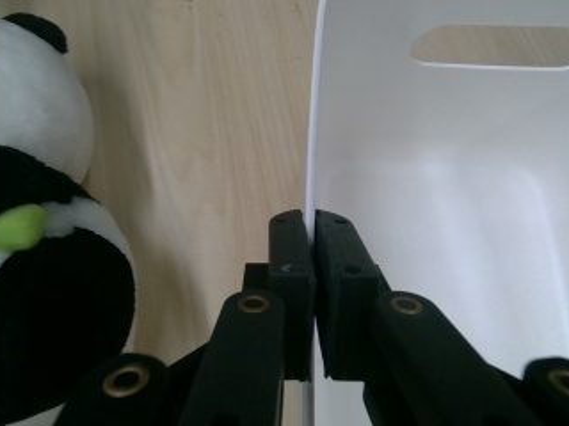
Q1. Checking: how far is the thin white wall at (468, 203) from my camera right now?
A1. 24.7 cm.

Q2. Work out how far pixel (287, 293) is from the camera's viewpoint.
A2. 7.8 cm.

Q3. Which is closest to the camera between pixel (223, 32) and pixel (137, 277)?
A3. Pixel (137, 277).

